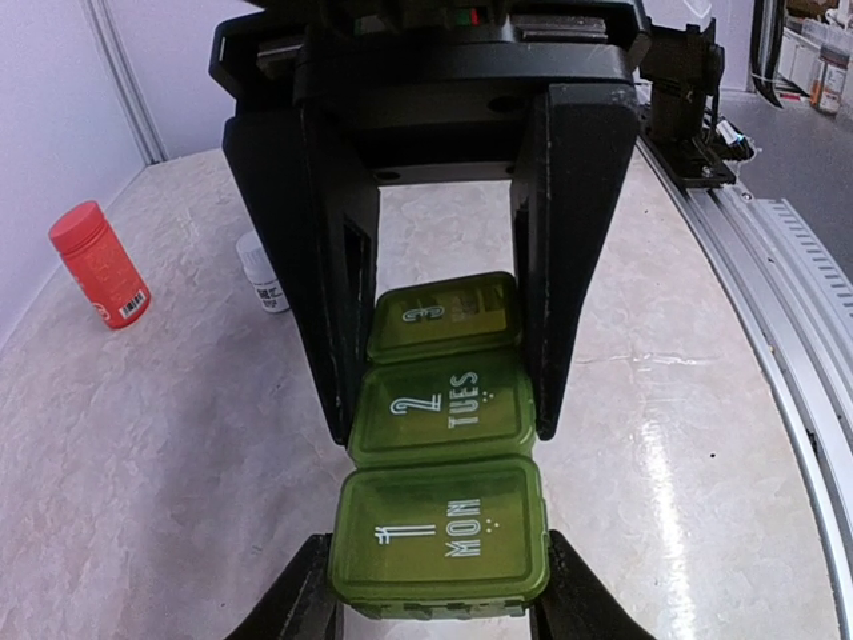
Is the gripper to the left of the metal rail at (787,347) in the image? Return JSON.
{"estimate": true}

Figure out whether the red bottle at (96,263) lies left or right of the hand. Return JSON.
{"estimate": "left"}

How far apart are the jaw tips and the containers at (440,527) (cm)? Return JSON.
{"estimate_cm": 2.1}

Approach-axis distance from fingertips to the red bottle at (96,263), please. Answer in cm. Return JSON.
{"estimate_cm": 24.6}

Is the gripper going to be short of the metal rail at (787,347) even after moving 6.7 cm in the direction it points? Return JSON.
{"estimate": true}

